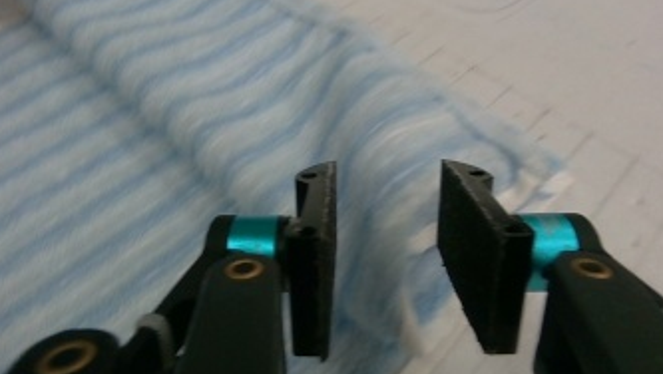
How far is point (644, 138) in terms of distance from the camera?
0.563 feet

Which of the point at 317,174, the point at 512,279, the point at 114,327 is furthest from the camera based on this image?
the point at 114,327

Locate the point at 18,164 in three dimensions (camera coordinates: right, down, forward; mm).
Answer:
(-123, -9, 173)

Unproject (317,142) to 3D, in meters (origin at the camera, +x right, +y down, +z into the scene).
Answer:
(-0.005, -0.016, 0.154)

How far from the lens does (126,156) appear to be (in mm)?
173

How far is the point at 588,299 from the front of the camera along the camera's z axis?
59 millimetres

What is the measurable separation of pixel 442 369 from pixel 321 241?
7.5 cm

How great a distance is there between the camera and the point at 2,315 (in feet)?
0.45

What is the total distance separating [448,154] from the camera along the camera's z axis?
0.13 meters

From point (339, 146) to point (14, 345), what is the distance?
115 mm

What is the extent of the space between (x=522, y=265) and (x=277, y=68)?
13.8 centimetres

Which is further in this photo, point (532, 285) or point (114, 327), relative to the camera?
point (114, 327)

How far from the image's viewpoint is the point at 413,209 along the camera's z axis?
4.46 inches

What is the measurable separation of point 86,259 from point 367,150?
0.332 ft

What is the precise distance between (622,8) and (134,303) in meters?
0.27

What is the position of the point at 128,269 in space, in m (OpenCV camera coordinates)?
(-0.067, 0.027, 0.145)

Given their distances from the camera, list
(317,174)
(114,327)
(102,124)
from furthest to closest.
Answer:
(102,124) → (114,327) → (317,174)

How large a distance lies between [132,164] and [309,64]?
8.1 cm

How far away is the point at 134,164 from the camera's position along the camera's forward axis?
0.17m

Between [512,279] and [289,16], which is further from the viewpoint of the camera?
[289,16]

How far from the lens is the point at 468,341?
128 millimetres

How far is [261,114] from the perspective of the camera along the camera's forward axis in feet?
0.55

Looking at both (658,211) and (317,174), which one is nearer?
(317,174)
